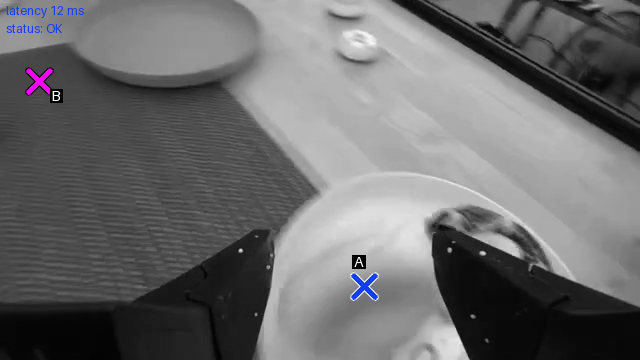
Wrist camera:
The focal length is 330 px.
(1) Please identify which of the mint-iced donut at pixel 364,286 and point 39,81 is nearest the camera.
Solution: mint-iced donut at pixel 364,286
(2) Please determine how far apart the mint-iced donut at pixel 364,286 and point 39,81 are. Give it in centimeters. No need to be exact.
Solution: 34
